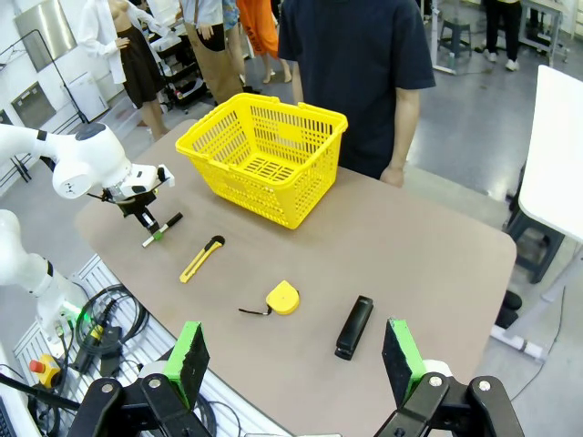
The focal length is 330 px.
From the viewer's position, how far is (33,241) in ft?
7.69

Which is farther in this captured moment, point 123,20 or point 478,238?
point 123,20

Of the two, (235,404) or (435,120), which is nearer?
(235,404)

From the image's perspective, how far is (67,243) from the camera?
7.292 ft

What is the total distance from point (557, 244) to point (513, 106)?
1.92m

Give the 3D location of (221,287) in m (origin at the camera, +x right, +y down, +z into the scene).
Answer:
(-0.154, 0.136, 0.705)

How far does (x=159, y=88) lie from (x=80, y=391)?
217.1 cm

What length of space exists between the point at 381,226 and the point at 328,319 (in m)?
0.25

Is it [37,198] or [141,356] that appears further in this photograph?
[37,198]

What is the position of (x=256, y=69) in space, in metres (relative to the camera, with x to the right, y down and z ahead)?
(-0.408, -1.785, 3.484)

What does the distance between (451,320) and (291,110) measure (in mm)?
595

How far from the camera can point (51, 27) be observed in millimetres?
2743

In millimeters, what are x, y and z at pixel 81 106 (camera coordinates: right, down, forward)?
(-2649, -1503, 3371)

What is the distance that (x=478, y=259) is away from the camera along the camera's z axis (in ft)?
2.10

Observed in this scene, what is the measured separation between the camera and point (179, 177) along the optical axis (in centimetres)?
97.4

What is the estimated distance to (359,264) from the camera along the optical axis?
68.5cm

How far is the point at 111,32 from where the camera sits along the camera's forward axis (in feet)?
5.59

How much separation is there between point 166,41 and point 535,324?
3494 mm

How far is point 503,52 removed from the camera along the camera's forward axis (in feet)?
10.54

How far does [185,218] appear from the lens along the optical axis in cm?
85.9

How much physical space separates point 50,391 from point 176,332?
20.24 inches

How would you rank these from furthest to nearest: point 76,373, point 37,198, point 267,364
1. point 37,198
2. point 76,373
3. point 267,364

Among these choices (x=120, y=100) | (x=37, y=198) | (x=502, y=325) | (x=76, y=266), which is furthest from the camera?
(x=120, y=100)
